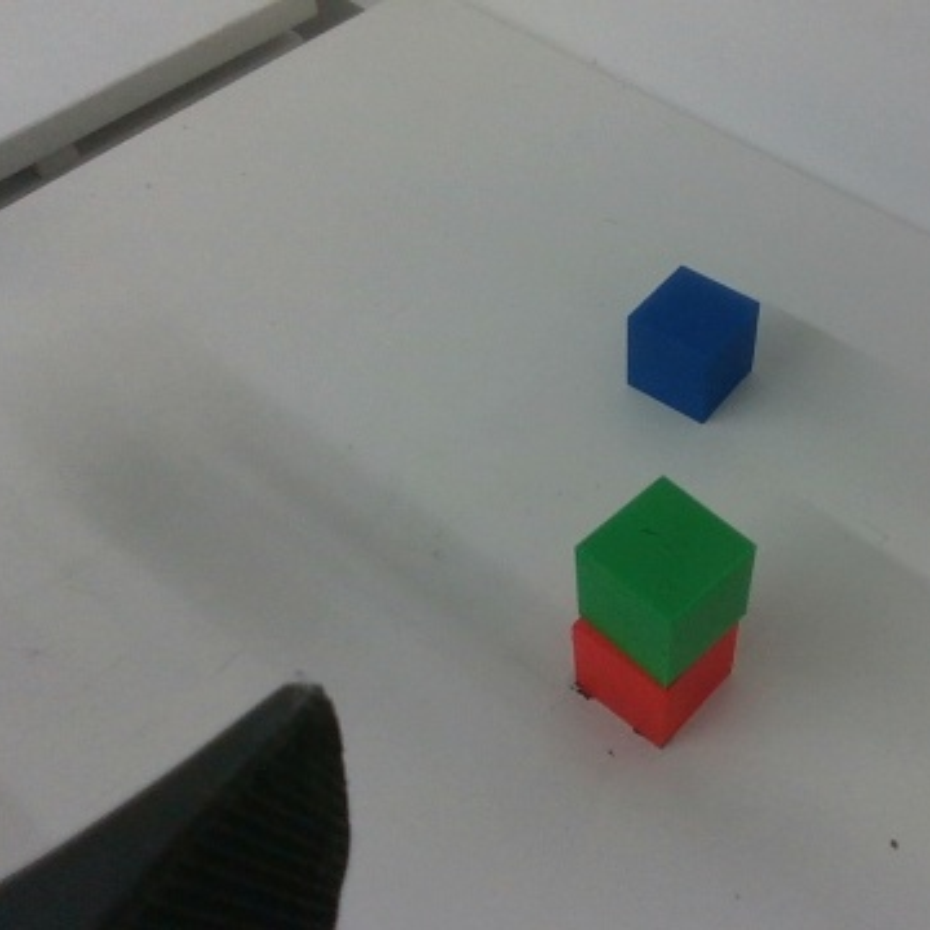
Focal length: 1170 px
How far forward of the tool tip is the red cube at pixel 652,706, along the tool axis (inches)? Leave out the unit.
12.4
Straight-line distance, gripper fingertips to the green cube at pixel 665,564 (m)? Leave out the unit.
0.316
